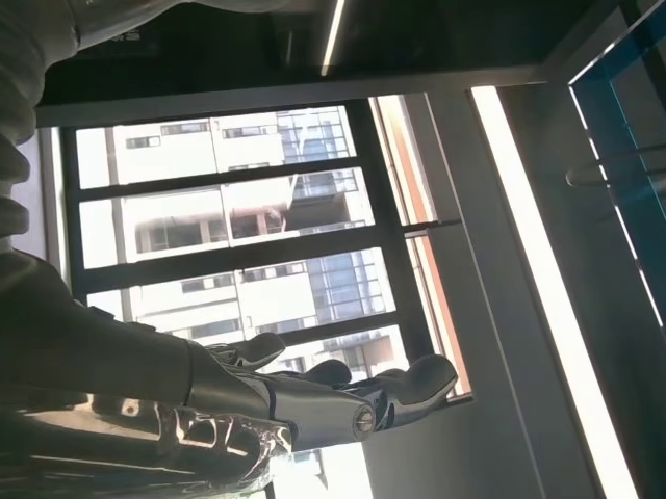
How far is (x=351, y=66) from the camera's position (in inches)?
18.38

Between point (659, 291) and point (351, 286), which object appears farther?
point (351, 286)

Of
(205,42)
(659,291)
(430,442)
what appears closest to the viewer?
(205,42)

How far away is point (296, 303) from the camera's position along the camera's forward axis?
2.83 metres

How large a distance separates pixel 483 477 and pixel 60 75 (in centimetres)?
285.8

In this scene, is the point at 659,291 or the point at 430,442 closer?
the point at 659,291

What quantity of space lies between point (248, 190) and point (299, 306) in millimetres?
834

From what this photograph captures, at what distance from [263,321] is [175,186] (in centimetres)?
104.4

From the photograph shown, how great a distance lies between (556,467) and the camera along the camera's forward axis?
243.8cm

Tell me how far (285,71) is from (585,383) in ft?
6.08

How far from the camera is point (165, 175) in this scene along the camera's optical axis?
9.532 feet

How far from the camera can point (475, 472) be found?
8.490 feet

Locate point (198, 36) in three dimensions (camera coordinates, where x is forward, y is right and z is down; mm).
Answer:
(433, -130, -205)

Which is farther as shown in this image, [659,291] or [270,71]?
[659,291]

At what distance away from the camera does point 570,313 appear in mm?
1828

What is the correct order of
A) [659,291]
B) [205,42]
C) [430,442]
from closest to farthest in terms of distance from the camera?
[205,42] < [659,291] < [430,442]

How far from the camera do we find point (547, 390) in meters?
2.57

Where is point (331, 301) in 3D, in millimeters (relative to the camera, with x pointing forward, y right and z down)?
(2860, -10, 336)

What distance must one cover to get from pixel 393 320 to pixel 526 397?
0.89 meters

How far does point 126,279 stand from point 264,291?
0.83 m

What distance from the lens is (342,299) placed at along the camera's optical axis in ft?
9.43

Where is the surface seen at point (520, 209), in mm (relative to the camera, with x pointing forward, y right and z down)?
(2028, 852, -181)

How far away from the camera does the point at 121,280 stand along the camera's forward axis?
2.70 meters
